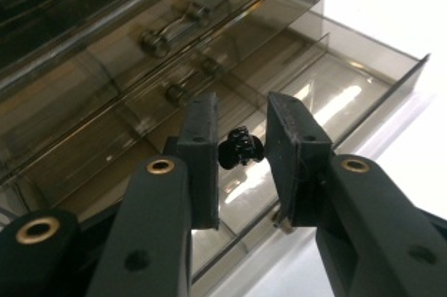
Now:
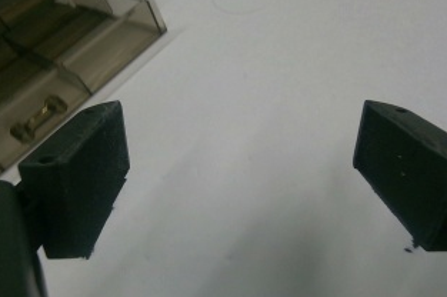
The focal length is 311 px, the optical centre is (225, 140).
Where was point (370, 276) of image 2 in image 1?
out of view
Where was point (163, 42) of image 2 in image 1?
[412, 107]
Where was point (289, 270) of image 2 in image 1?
out of view
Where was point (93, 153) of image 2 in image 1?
on the gripper
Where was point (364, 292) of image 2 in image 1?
out of view
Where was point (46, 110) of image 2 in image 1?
hidden
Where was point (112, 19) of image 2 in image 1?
[322, 51]
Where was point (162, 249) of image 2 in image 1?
out of view
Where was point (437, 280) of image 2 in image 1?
out of view
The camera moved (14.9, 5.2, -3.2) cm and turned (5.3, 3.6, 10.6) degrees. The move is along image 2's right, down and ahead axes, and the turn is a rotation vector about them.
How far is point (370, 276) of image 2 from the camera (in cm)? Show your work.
In image 1: out of view, so can't triangulate
Depth by eye ~ 11.0 cm
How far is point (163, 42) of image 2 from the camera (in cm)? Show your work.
In image 1: (412, 107)
Lens distortion: small
Without the rotation = (412, 107) rotated by (-5.3, -3.6, -10.6) degrees = (379, 106)
Shift in x = 379 - 163 = 216 px
Pixels from centre = 379 - 225 = 154 px
Depth = (focal length * move right - pixels from centre * move ahead) / shift = (311 * 14.9 - 154 * (-3.2)) / 216 = (4633.9 - (-492.8)) / 216 = 5126.7 / 216 = 23.7 cm
